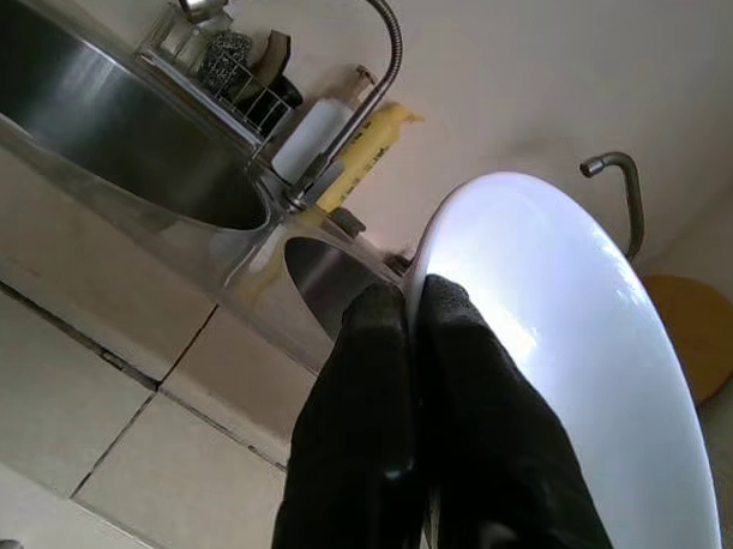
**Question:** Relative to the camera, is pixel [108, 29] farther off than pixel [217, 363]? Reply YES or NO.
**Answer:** YES

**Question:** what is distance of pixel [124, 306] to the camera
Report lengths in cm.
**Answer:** 20.1 cm

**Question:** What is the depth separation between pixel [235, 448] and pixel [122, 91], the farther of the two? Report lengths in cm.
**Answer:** 37.4 cm

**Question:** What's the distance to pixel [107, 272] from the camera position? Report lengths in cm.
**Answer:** 21.2 cm

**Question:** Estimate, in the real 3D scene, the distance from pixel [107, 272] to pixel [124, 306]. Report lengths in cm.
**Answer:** 2.2 cm

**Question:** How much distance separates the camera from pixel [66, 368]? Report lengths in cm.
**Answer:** 18.6 cm

